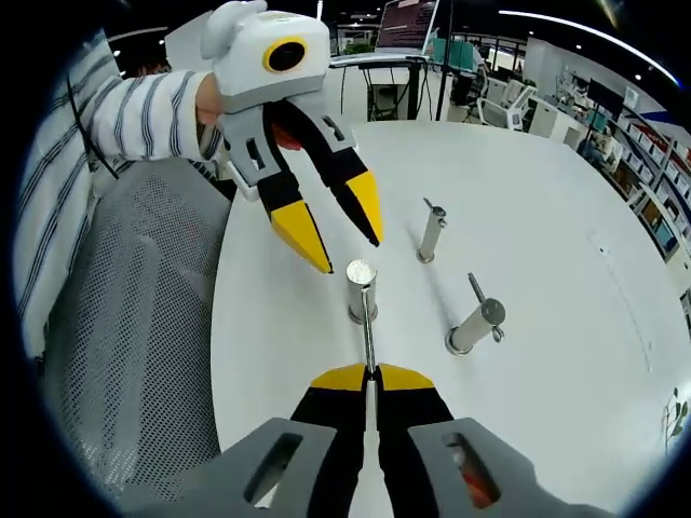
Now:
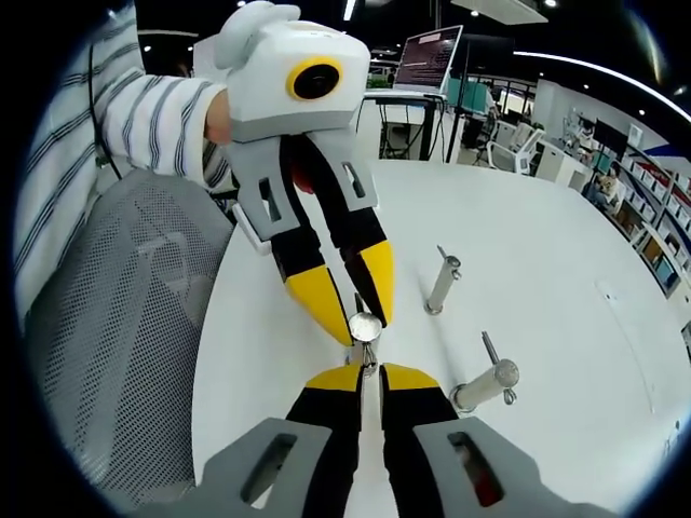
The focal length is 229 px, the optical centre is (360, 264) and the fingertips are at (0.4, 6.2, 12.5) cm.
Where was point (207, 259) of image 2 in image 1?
[210, 239]
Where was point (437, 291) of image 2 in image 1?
[427, 241]
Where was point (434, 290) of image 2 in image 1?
[424, 240]
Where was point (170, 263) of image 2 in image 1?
[175, 249]
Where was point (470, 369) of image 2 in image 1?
[462, 311]
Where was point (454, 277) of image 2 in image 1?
[440, 226]
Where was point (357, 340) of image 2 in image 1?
[355, 283]
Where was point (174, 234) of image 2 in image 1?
[176, 220]
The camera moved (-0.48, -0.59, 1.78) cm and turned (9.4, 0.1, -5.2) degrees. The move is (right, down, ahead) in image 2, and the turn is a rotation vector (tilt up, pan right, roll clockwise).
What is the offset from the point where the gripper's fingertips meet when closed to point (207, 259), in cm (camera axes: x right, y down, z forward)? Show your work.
Match in image 1: (210, 239)
Lens distortion: too large to triangulate
Depth: about 24.8 cm
Right of the camera: about -19.7 cm
Down from the camera: about -0.6 cm
Offset = (right, down, depth) - fingertips = (-19.7, -0.6, 24.8) - (0.4, 6.2, 12.5) = (-20.1, -6.8, 12.3) cm
Would the fingertips close on that exact spot? no
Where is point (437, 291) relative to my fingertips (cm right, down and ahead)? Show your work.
Match in image 1: (427, 241)
Lens distortion: too large to triangulate
Depth: about 19.2 cm
Right of the camera: about 6.8 cm
Down from the camera: about 2.4 cm
Offset = (right, down, depth) - fingertips = (6.8, 2.4, 19.2) - (0.4, 6.2, 12.5) = (6.4, -3.8, 6.7) cm
Would the fingertips close on that exact spot? no
